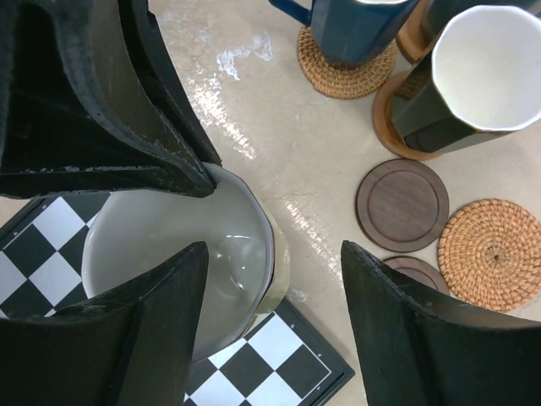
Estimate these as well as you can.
Would you say my fingertips are to the left of the dark coaster located at (402, 198)? Answer yes or no.
Yes.
To line the gripper up with the woven coaster located at (339, 82) along the image's horizontal axis, should it move left or right?
right
is the woven coaster located at (339, 82) down or up from the dark coaster located at (402, 198) in the photo? one word answer
up
